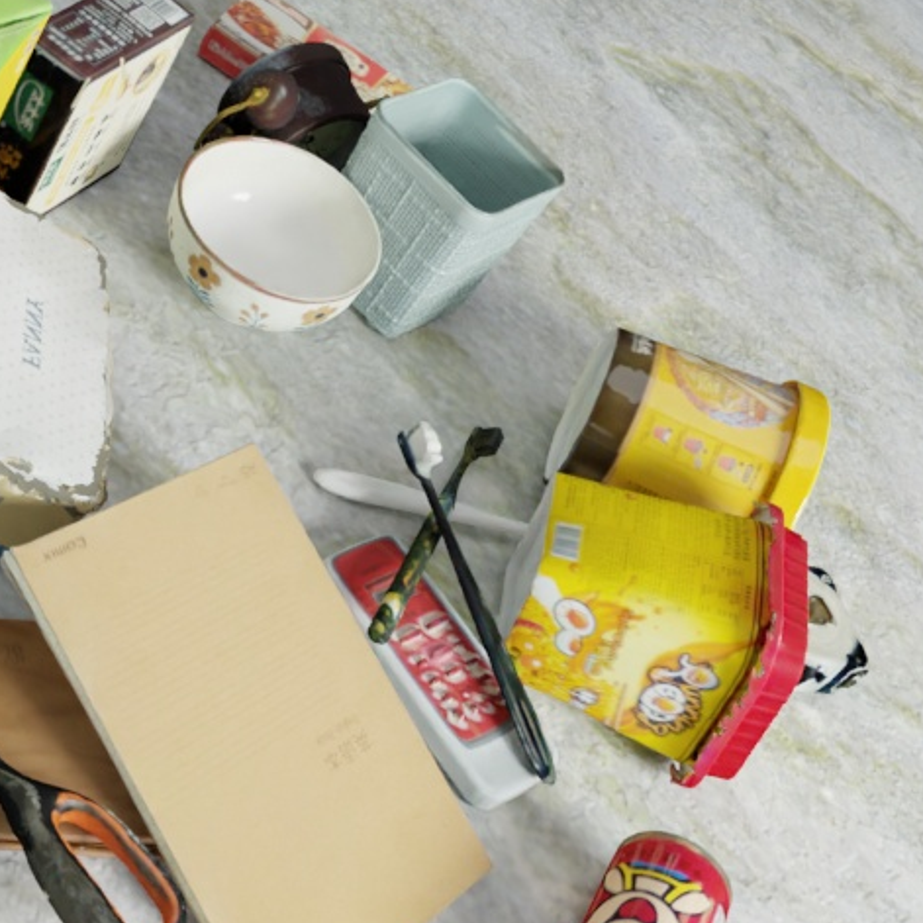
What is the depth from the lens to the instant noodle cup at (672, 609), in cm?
85.4
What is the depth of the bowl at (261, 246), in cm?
94.6
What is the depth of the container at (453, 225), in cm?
99.4
